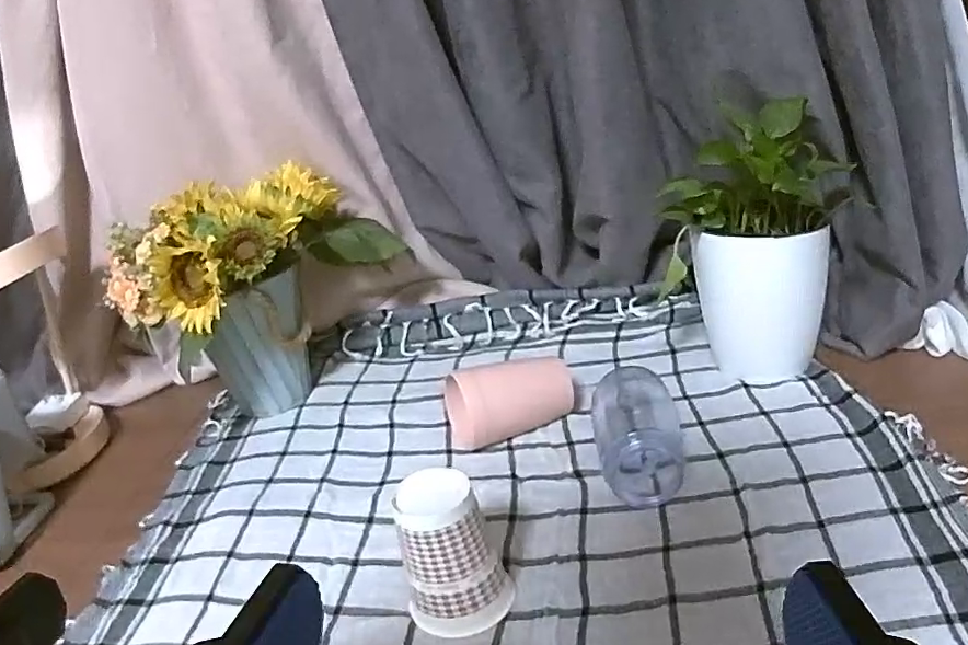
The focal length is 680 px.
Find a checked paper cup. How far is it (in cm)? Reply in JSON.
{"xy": [450, 555], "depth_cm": 39.5}
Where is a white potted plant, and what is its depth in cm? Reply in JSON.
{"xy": [764, 307], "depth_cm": 61.0}
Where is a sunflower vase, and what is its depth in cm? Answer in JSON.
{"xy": [264, 350], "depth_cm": 70.0}
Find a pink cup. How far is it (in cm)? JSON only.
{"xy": [510, 402], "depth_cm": 59.9}
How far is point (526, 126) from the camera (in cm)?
71.9
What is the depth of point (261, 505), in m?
0.571
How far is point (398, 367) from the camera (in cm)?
80.8
